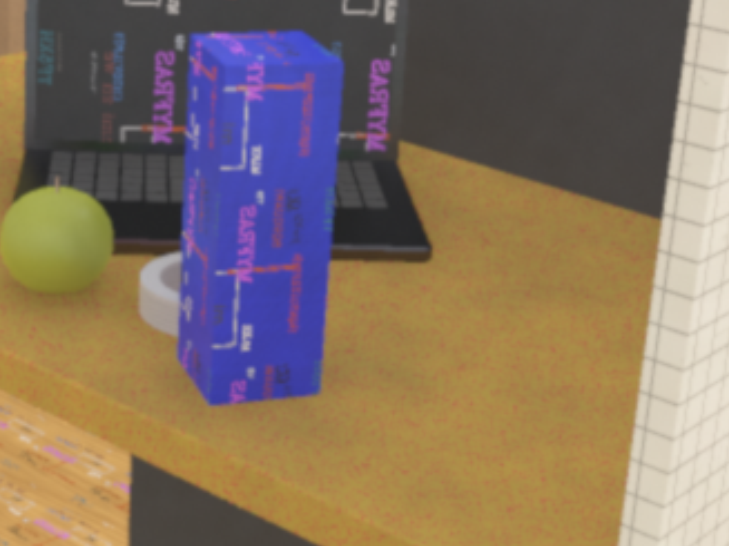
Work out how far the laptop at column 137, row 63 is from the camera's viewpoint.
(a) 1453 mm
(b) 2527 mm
a

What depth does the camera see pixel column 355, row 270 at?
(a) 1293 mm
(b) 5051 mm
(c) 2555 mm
a

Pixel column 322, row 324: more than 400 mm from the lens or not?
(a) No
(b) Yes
b

